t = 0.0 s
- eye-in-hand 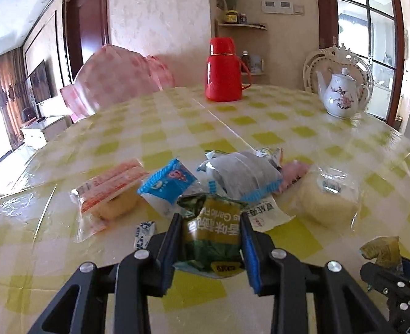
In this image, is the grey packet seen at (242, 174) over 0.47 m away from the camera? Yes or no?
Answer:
No.
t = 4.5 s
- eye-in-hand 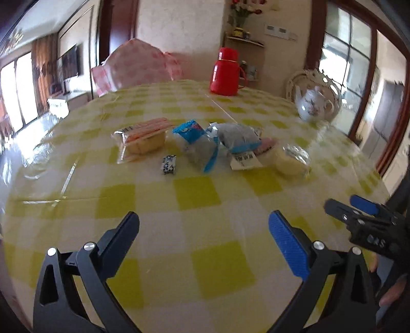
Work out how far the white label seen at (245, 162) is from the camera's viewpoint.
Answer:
Roughly 0.256 m.
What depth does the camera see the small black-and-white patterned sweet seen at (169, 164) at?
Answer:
Roughly 0.237 m.
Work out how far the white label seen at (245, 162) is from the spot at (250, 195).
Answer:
Roughly 0.060 m.
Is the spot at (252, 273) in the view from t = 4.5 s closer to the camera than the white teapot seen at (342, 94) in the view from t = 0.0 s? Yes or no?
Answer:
Yes.
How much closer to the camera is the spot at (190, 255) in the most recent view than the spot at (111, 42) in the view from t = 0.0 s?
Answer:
1.180 m.
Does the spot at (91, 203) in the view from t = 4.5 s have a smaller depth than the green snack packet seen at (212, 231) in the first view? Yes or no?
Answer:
No.
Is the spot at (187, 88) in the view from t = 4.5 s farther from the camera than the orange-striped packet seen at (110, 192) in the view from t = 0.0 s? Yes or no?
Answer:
Yes.
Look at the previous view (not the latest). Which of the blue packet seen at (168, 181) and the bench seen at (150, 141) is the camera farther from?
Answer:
The bench.
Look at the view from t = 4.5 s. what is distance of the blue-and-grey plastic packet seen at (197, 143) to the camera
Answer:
Roughly 0.248 m.
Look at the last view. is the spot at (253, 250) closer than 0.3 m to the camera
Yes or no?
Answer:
Yes.
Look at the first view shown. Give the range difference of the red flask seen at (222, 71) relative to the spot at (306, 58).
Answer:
Roughly -0.523 m.
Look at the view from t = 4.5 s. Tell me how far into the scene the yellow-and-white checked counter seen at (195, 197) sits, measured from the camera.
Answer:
Roughly 0.210 m.
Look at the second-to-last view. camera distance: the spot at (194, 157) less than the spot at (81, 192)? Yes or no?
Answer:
No.
